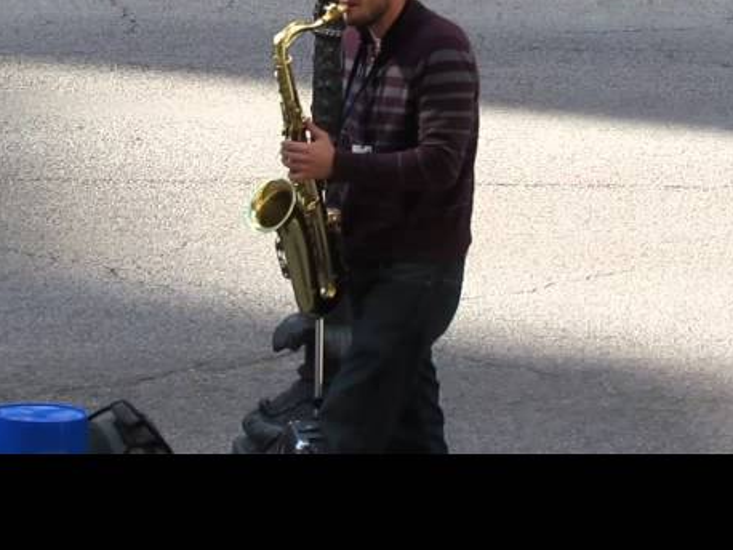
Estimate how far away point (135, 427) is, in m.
11.21
